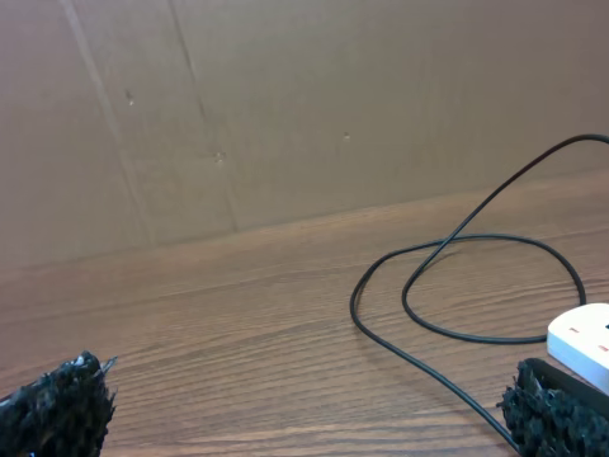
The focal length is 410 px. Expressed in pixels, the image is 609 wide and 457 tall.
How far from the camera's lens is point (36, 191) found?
0.659 metres

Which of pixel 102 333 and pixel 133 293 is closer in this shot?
pixel 102 333

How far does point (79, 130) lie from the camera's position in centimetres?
61.7

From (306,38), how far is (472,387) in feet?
1.517

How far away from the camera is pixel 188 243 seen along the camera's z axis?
66.6cm

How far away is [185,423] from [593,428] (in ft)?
1.067

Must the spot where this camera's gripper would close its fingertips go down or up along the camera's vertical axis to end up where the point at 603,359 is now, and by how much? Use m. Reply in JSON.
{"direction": "down", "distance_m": 0.053}

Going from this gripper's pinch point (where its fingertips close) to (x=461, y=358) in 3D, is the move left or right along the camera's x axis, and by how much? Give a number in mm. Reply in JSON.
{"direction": "right", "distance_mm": 123}

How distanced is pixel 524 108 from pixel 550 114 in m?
0.038

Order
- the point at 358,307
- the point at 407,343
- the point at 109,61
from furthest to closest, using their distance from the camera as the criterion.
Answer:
1. the point at 109,61
2. the point at 358,307
3. the point at 407,343

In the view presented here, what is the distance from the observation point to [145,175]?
640 mm

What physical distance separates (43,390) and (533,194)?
60.4cm

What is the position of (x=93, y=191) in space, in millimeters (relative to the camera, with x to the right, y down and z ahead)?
(-331, -59, 654)

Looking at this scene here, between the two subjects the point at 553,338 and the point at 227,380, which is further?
the point at 227,380

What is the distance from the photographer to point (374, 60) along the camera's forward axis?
55.2 cm

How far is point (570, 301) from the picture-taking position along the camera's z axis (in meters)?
0.355

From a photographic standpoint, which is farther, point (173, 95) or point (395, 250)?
point (173, 95)

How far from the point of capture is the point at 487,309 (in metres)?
0.371

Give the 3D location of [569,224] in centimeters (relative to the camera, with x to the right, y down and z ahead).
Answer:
(30.8, -0.5, 46.7)

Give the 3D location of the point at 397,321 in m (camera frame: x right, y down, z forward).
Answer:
(0.088, 0.088, 0.385)

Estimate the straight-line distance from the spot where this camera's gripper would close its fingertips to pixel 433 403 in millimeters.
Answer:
240

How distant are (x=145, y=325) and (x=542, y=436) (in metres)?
0.460

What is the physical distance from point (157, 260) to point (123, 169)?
15.0 cm

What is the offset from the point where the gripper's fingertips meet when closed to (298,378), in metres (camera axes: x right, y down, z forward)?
(-0.007, 0.093, 0.254)

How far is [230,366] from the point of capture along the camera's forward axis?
381 millimetres

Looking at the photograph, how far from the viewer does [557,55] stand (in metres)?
0.532

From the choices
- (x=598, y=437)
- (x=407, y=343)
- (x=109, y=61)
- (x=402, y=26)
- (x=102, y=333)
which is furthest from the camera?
(x=109, y=61)
